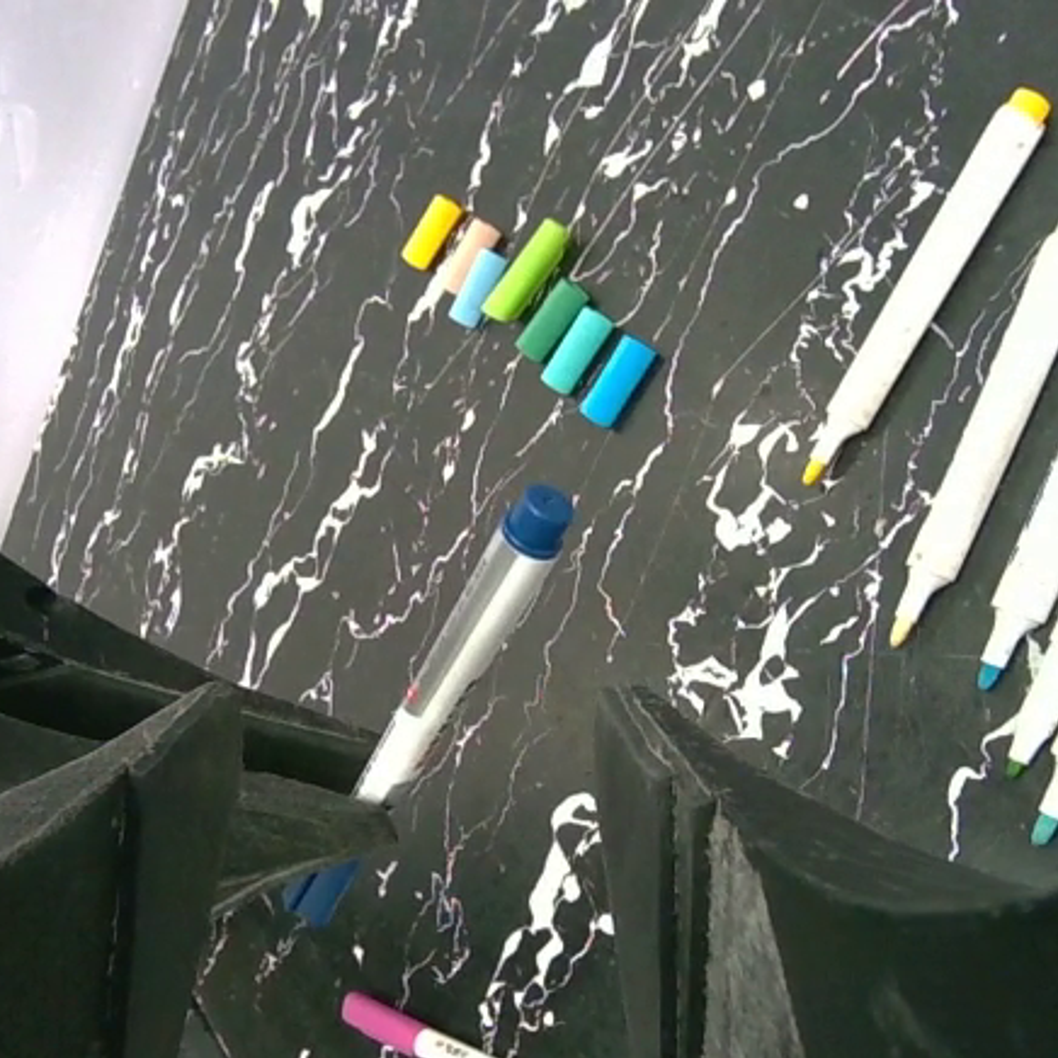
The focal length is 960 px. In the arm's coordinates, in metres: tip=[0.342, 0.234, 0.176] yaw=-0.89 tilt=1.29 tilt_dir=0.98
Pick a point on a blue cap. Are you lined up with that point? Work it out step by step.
Blue cap: pixel (539, 520)
Going straight down, the gripper lands at: (843, 766)
Gap right in the picture: about 0.020 m, ignoring height (the point only appears left of the landing spot because of the viewpoint)
Gap up in the picture: about 0.026 m
Picture right, in the arm's axes = (cos(yaw), sin(yaw)) = (cos(-0.89), sin(-0.89)) = (0.629, -0.777)
Picture up, in the arm's axes = (-sin(yaw), cos(yaw)) = (0.777, 0.629)
Move = gap right * picture right + gap up * picture up = 0.020 * (0.629, -0.777) + 0.026 * (0.777, 0.629) = (0.033, 0.001) m
Goal = tip + move = (0.342, 0.234) + (0.033, 0.001) = (0.375, 0.235) m
Distance to move = sqrt(0.033^2 + 0.001^2) = 0.033 m
Lined up (within 0.02 m)? 0.033 >= 0.02, so no
